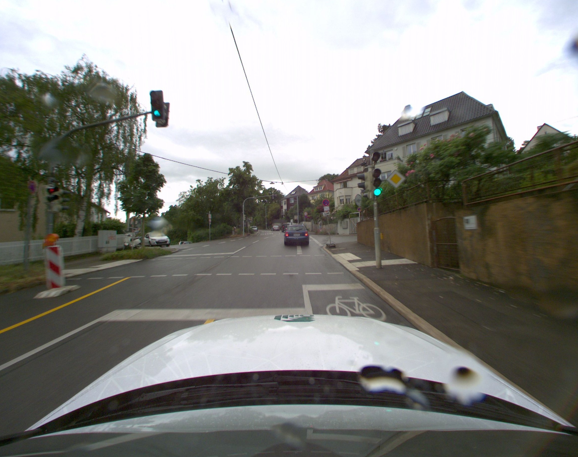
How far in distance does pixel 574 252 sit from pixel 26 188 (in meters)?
12.5

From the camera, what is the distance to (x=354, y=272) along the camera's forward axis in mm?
7140

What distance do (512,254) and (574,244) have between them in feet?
3.46

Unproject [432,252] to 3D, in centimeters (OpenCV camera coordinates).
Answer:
(430, 71, 725)

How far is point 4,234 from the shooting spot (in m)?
18.8

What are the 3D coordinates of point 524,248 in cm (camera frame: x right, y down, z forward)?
(416, 34, 426)

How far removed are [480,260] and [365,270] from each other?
270cm

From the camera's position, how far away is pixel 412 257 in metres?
8.38

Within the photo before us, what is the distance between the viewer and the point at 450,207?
7.22 m

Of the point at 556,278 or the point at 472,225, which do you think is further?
the point at 472,225

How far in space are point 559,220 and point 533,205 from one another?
46 centimetres

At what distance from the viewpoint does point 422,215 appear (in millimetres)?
7553

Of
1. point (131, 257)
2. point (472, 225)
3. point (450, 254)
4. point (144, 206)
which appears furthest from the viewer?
point (144, 206)

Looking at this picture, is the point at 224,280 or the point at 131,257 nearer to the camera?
the point at 224,280

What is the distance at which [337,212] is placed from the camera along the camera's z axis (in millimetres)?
30838

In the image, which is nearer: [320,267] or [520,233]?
[520,233]

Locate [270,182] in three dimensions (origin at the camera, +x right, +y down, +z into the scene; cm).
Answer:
(-203, -513, 2730)

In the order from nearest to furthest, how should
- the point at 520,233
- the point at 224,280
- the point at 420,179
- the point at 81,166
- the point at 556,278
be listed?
1. the point at 556,278
2. the point at 520,233
3. the point at 224,280
4. the point at 420,179
5. the point at 81,166

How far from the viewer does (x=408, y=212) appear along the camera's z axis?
837 cm

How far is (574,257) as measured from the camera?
138 inches

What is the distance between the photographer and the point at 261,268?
8.25 m

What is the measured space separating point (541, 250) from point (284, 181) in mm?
24907

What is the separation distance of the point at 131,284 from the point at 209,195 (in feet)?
109
